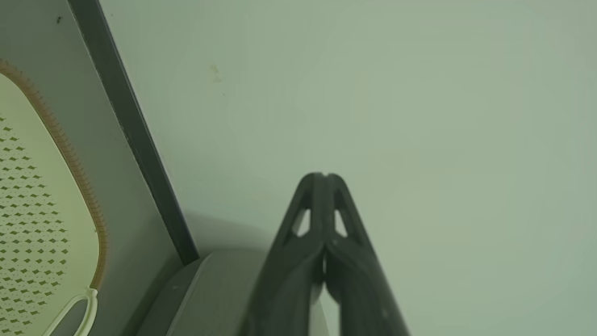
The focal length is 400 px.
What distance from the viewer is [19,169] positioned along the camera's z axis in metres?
0.43

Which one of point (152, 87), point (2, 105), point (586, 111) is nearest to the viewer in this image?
point (2, 105)

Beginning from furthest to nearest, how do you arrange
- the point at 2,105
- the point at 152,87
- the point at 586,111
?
the point at 152,87
the point at 586,111
the point at 2,105

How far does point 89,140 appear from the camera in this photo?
679 millimetres

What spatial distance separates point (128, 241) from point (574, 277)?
832mm

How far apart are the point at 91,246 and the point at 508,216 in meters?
0.65

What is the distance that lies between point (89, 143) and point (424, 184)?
1.916 ft

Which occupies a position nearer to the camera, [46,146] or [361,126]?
[46,146]

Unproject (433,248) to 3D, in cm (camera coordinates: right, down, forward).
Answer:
(25.9, 15.3, 73.4)

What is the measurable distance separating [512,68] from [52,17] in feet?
2.32

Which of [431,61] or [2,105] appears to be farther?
[431,61]

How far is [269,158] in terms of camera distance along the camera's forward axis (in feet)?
2.32

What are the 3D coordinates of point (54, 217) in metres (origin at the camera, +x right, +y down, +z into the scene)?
(-0.280, 0.057, 0.459)

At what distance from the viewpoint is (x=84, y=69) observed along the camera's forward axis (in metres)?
0.68

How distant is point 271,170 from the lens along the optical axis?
2.358 ft

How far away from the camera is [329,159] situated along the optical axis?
690 millimetres

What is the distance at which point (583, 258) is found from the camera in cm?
67.3

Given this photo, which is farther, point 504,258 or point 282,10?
point 504,258

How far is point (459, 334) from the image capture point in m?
0.82

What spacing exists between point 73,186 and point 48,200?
4.1 cm

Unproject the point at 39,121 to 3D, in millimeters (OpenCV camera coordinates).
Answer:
(-252, -45, 391)

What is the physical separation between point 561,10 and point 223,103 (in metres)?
0.52

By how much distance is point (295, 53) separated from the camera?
2.001 feet
